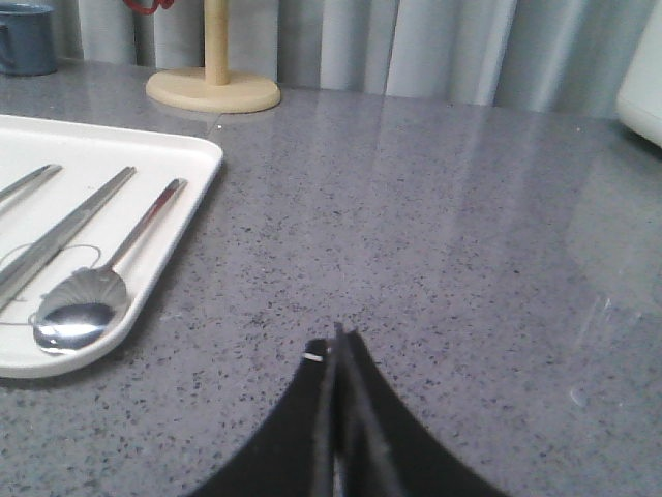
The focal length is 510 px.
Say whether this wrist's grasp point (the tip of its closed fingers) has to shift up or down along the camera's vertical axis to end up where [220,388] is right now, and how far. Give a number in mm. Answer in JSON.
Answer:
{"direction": "down", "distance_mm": 31}

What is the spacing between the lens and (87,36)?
2.153 feet

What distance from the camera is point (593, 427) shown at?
0.217m

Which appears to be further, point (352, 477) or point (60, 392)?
point (60, 392)

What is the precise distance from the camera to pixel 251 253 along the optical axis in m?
0.307

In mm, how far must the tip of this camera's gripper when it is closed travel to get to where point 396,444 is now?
45

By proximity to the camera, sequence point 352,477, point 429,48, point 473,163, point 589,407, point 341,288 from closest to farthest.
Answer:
point 352,477
point 589,407
point 341,288
point 473,163
point 429,48

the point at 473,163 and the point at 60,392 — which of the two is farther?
the point at 473,163

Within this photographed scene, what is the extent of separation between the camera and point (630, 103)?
1.901ft

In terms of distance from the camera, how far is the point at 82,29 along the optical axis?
653mm

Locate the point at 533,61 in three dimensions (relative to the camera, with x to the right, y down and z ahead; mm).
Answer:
(266, -226, 664)

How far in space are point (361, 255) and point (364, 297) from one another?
0.147ft

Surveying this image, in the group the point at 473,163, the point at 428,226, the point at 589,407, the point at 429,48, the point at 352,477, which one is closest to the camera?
the point at 352,477

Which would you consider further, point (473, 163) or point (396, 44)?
point (396, 44)

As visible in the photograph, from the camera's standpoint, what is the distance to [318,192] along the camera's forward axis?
394 millimetres

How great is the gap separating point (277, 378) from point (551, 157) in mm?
422

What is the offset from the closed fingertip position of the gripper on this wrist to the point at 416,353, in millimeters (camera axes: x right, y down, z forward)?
(39, 24, 128)

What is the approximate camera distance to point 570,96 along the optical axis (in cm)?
68.9

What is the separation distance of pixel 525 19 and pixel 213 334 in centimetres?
59.2

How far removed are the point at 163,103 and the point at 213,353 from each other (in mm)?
391

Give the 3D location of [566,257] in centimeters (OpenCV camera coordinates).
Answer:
(16.1, 1.4, 34.5)

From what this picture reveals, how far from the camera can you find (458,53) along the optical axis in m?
0.661

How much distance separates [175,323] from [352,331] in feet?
0.282

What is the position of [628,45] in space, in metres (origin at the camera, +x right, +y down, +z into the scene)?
(0.375, -0.239, 0.641)

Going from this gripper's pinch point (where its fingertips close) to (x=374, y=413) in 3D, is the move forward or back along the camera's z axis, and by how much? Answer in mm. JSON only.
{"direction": "back", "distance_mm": 36}

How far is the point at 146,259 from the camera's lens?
0.943 feet

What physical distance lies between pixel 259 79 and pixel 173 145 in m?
0.244
